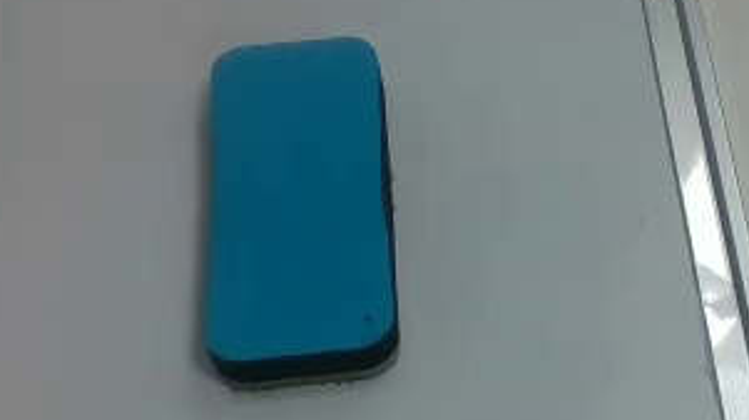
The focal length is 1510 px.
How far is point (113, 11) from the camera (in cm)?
50.3
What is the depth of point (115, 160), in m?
0.46
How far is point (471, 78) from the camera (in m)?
0.48
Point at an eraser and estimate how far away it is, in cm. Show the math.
Location: (297, 207)
Edges: (205, 217), (391, 207)
Apparent span = √((391 − 205)² + (217 − 207)²) = 186 px
Physical span ≈ 5.2 cm
Depth = focal length × physical span ÷ apparent span = 1510 × 5.2 ÷ 186 = 42.2 cm
